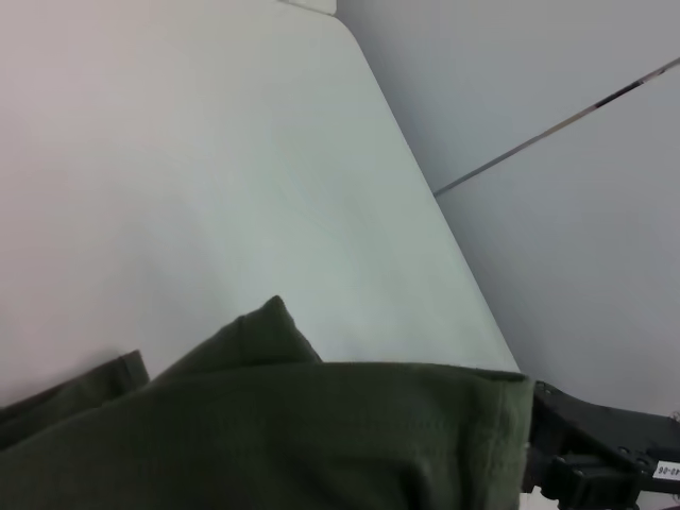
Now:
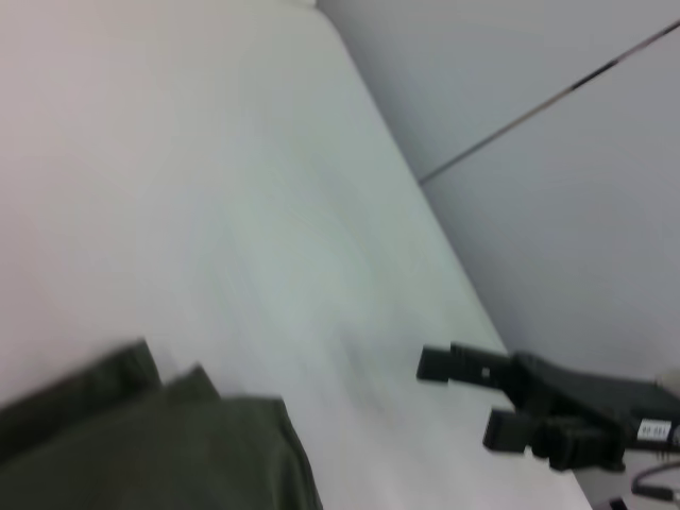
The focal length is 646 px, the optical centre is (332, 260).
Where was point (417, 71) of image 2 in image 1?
[437, 82]
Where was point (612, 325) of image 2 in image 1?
[628, 352]
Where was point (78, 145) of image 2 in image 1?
[80, 143]
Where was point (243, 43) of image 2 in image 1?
[260, 46]
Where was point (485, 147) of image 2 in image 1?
[503, 162]
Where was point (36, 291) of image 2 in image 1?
[26, 294]
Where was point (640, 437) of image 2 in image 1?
[656, 478]
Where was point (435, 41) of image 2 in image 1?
[457, 52]
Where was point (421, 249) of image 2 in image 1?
[433, 264]
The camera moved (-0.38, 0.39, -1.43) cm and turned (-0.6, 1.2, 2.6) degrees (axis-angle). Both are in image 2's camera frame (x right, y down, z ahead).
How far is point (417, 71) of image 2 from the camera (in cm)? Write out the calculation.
In image 1: (437, 82)
Lens distortion: small
Without the rotation = (437, 82) rotated by (0.6, -1.2, -2.6) degrees = (415, 71)
Parallax in x = 415 - 417 = -2 px, too small to triangulate
Estimated depth ~ 68.9 cm
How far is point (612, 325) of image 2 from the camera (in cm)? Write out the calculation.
In image 1: (628, 352)
Lens distortion: small
Without the rotation = (628, 352) rotated by (0.6, -1.2, -2.6) degrees = (615, 331)
Parallax in y = 331 - 325 = 6 px, too small to triangulate
Estimated depth ~ 65.2 cm
